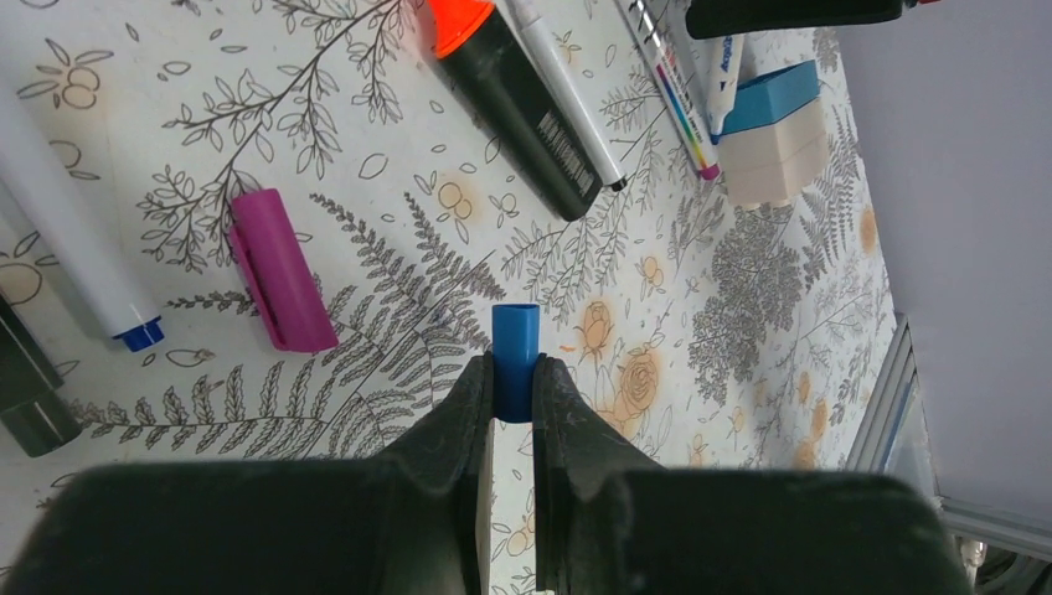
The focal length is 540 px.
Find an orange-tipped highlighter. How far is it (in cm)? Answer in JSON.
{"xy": [484, 61], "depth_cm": 16.0}
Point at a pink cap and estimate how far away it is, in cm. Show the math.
Position in the image: (264, 244)
Edge pixels: (245, 194), (308, 352)
Apparent span = sqrt((308 - 245)^2 + (352 - 194)^2) = 170 px
True span ≈ 4.0 cm
Depth = focal length * true span / apparent span = 540 * 4.0 / 170 = 12.7 cm
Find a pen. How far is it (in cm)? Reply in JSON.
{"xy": [34, 176], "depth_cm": 10.0}
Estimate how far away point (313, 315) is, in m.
0.133
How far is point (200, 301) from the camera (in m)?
0.125
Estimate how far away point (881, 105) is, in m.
0.421
